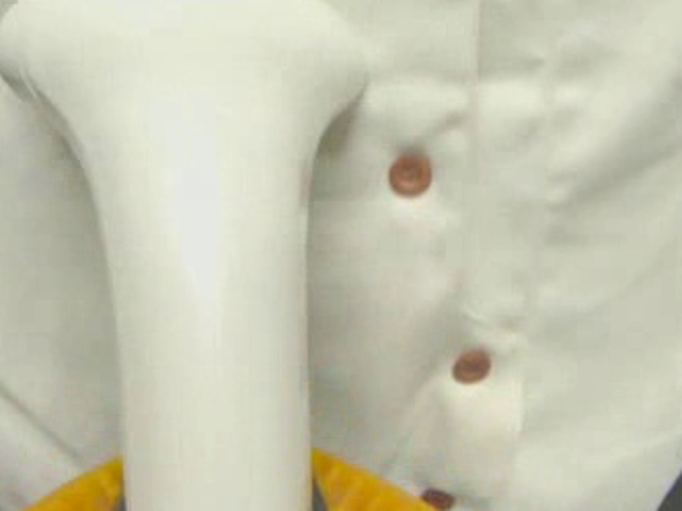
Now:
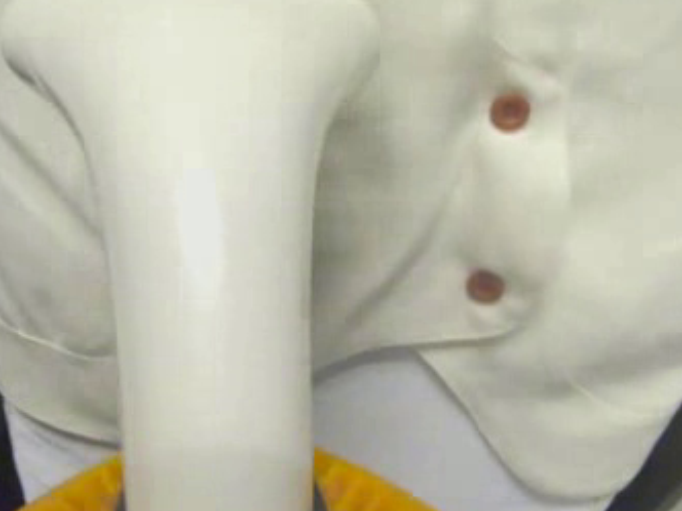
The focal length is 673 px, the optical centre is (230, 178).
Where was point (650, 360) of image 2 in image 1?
out of view
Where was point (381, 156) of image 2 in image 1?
[341, 403]
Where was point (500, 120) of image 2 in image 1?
[458, 371]
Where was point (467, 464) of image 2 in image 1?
out of view
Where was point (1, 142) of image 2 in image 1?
out of view
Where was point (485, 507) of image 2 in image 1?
out of view
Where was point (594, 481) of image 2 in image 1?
out of view
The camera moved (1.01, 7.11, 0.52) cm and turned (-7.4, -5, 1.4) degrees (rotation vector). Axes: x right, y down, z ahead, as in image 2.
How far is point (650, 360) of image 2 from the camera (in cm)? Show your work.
Same point in image 1: out of view, so can't triangulate
Estimated depth ≈ 23.6 cm
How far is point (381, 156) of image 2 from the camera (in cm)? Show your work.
Same point in image 1: (341, 403)
Lens distortion: too large to triangulate
Estimated depth ≈ 23.1 cm
